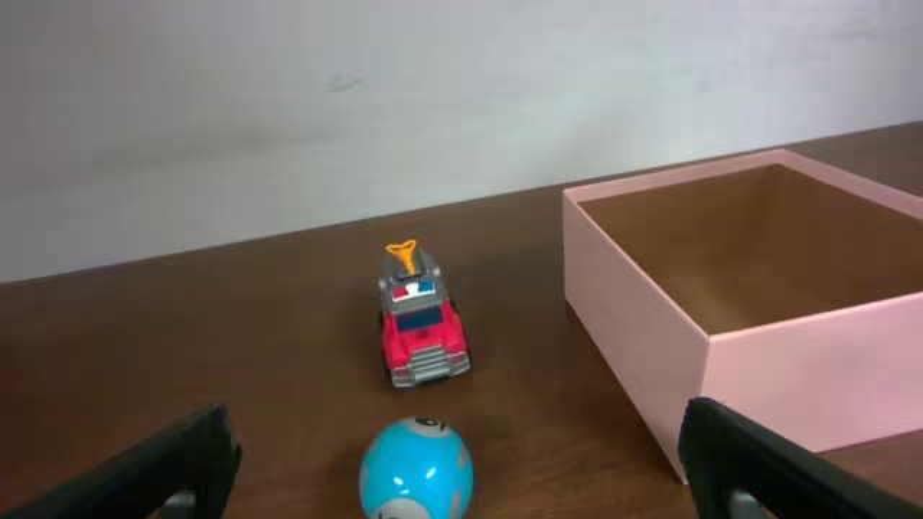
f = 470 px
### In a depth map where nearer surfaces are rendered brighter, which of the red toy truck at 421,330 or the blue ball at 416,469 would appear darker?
the red toy truck

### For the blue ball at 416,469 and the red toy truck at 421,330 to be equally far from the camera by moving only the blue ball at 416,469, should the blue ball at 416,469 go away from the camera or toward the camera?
away from the camera

